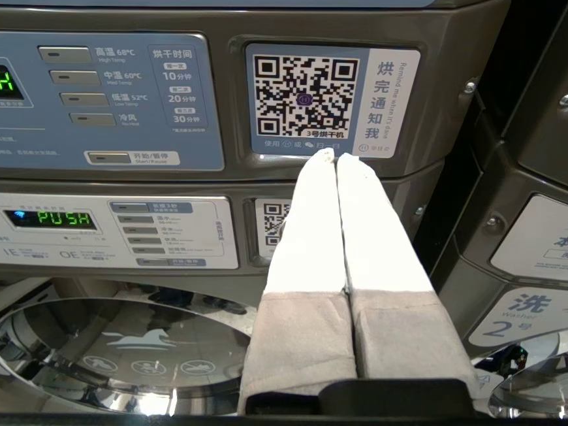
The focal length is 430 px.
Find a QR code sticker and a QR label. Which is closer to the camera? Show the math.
QR code sticker: pixel (305, 85), depth: about 25.5 cm
QR label: pixel (271, 208), depth: about 34.5 cm
Depths: 25.5 < 34.5
Closer: QR code sticker
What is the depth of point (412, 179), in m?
0.332
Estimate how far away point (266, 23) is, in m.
0.223
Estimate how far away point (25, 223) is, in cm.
35.5
